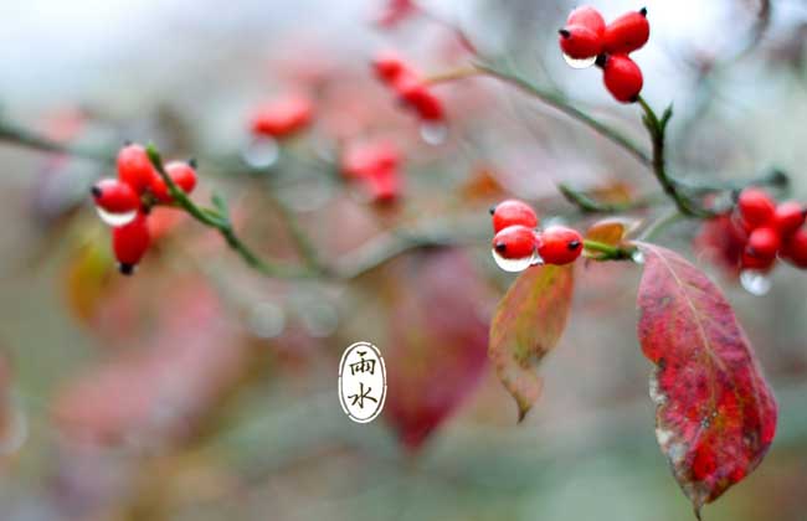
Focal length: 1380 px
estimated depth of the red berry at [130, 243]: 31.4 cm.
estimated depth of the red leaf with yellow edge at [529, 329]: 28.5 cm.
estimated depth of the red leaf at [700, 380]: 27.3 cm.
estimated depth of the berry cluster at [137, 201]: 31.0 cm.
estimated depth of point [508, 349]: 28.5 cm.
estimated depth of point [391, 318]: 43.8 cm.
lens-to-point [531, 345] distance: 28.7 cm.
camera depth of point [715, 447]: 27.0 cm.
